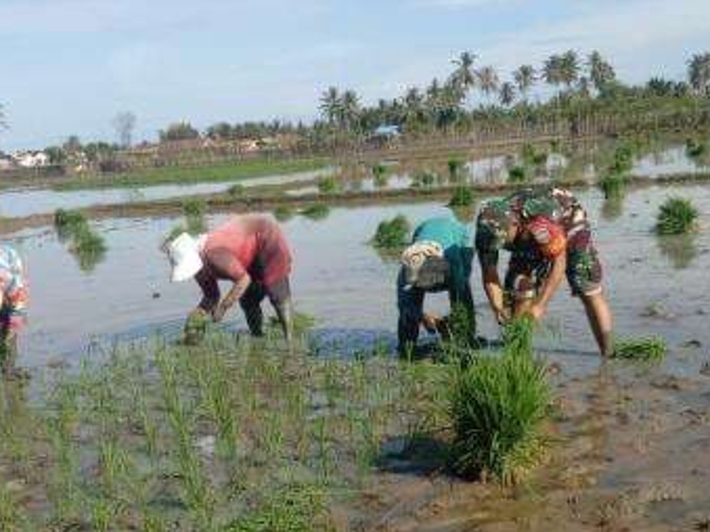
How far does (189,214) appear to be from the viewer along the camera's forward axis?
78.4 feet

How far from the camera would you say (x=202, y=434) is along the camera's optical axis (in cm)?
546

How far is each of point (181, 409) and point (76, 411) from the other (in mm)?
707

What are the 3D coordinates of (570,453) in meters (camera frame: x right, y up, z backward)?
(1.07, -0.93, -4.59)

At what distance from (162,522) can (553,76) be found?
249 ft

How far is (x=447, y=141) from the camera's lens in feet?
202

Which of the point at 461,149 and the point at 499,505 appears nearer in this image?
the point at 499,505

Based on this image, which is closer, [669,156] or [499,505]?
[499,505]

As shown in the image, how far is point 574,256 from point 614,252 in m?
5.60

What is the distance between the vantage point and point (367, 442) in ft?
16.3

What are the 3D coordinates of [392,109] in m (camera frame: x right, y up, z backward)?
(2.96, 12.13, -73.41)

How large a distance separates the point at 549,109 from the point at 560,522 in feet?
205

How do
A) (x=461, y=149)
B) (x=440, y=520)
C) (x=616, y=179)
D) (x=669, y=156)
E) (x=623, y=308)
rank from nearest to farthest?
(x=440, y=520), (x=623, y=308), (x=616, y=179), (x=669, y=156), (x=461, y=149)

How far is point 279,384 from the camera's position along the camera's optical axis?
21.2ft

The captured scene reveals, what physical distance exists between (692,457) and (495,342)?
2.62 metres

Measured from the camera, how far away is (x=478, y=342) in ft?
19.8

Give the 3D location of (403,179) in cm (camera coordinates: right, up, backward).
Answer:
(169, 303, -3286)

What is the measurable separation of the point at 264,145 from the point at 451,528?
70.9 meters

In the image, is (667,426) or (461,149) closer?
(667,426)

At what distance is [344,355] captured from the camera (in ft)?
23.8

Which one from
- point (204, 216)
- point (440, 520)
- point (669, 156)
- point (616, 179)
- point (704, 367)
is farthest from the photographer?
point (669, 156)

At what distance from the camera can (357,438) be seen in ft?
16.8

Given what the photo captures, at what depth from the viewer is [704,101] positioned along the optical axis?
57555 mm
